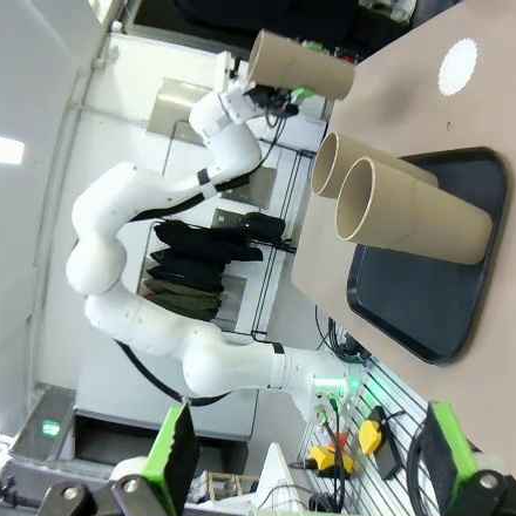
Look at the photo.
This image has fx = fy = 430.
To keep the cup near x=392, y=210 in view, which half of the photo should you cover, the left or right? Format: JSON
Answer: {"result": "left"}
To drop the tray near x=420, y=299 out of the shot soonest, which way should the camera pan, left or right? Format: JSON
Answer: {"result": "left"}
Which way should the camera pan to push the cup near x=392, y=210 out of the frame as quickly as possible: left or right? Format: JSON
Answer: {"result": "left"}
